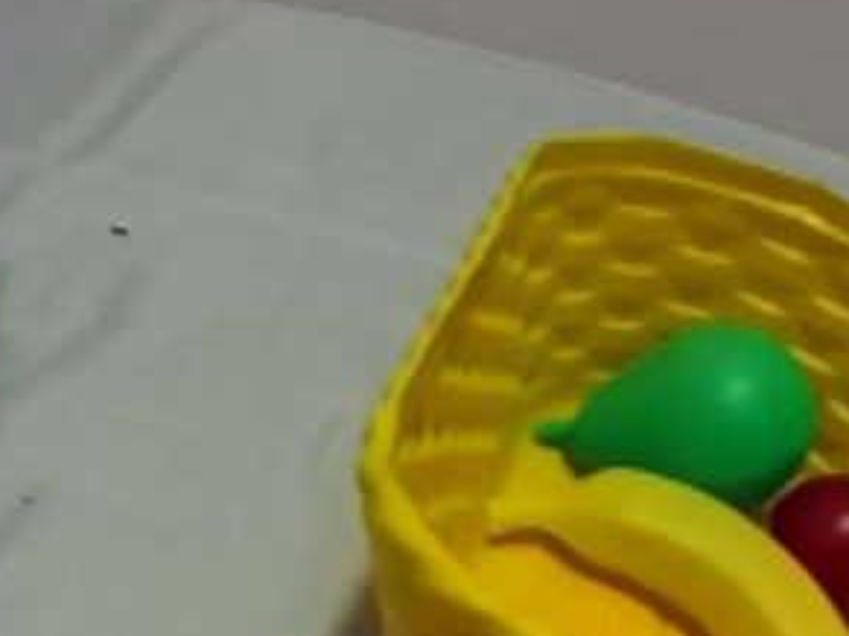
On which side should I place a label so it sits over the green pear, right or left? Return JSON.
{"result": "right"}
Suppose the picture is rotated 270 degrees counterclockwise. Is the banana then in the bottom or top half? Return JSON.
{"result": "bottom"}
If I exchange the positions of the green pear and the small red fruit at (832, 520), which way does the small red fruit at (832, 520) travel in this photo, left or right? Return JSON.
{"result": "left"}
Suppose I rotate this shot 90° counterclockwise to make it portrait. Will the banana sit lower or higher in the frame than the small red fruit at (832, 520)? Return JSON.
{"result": "lower"}
